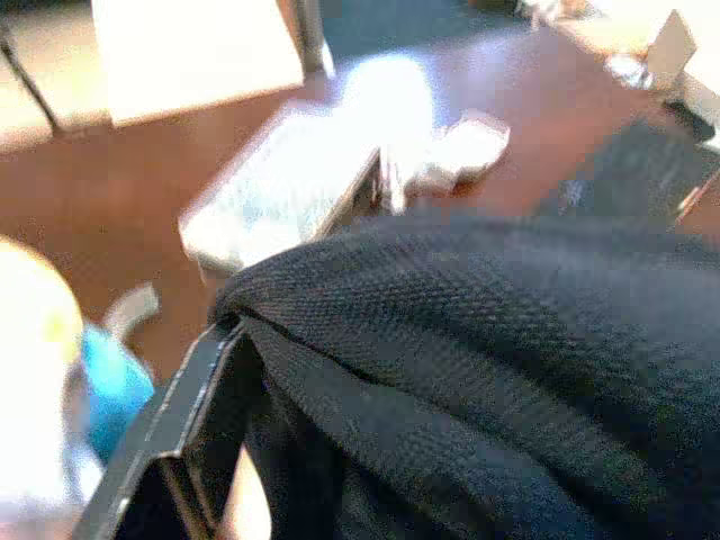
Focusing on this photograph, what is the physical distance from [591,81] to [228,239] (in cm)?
36.2

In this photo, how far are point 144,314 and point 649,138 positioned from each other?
15.54 inches

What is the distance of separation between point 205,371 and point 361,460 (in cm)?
3.2

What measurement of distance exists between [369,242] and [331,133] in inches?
11.00

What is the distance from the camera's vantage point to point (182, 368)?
0.265 ft

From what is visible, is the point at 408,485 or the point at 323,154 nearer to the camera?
the point at 408,485

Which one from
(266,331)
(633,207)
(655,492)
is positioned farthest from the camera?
(633,207)

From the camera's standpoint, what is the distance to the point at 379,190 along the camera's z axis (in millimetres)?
341

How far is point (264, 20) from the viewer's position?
818 millimetres

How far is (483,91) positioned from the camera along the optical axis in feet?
1.38

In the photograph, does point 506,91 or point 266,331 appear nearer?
point 266,331

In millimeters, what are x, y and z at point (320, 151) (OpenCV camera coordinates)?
(-30, -83, 322)

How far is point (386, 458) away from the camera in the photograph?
6.5 centimetres

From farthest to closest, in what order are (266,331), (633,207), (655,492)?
(633,207) > (266,331) > (655,492)

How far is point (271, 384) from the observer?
9.5 cm

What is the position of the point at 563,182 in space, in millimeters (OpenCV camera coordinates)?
(149, -64, 342)

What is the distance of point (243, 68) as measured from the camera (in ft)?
2.73

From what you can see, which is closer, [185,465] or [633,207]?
[185,465]

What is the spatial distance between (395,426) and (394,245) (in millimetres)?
27

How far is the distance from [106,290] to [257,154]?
0.449 ft

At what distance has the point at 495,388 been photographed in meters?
0.06

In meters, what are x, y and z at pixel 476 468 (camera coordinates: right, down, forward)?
(0.016, 0.029, 0.066)

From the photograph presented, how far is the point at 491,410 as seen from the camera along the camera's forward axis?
0.209 feet
